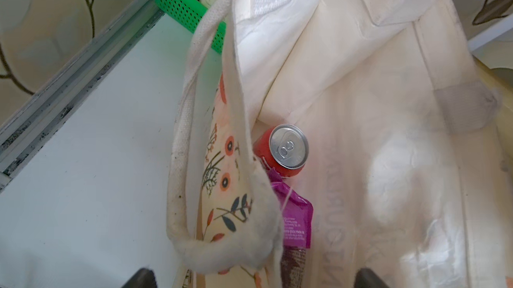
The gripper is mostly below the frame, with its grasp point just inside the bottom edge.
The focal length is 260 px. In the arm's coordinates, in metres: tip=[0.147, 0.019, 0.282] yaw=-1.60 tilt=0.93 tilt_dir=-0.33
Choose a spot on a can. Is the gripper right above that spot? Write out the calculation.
Can: pixel (281, 147)
Spot straight below the gripper: (174, 266)
Offset right in the image: about 0.098 m
Offset up in the image: about 0.122 m
Image right, in the arm's axes = (cos(yaw), sin(yaw)) = (cos(-1.60), sin(-1.60)) = (-0.029, -1.000)
Image up, in the arm's axes = (-sin(yaw), cos(yaw)) = (1.000, -0.029)
Move = offset right * image right + offset up * image up = 0.098 * (-0.029, -1.000) + 0.122 * (1.000, -0.029) = (0.119, -0.102) m
New position = tip + move = (0.147, 0.019) + (0.119, -0.102) = (0.266, -0.083) m
Length of the move = sqrt(0.119^2 + (-0.102)^2) = 0.157 m
Lined up (within 0.02 m)? 0.157 >= 0.02, so no
